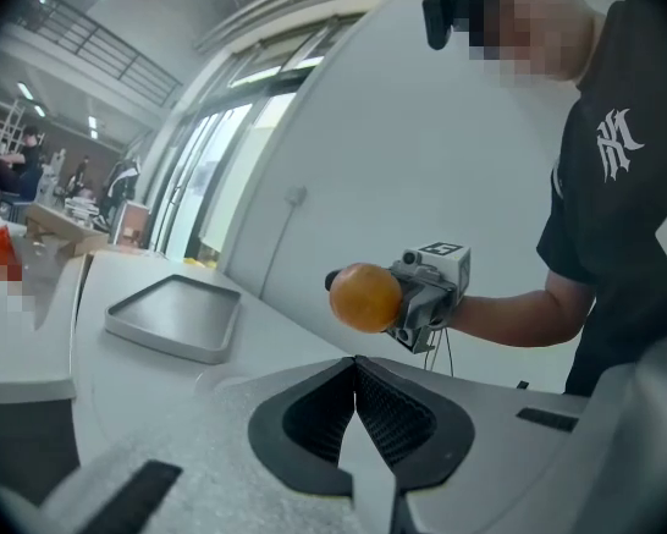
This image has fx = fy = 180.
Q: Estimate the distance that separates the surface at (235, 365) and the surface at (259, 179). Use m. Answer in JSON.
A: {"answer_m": 0.992}
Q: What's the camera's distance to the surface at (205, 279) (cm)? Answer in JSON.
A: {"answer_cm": 73.9}
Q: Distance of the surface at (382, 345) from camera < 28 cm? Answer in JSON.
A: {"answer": false}
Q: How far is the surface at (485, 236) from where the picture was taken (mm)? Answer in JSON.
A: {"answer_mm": 560}
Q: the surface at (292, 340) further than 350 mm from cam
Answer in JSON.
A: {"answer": true}
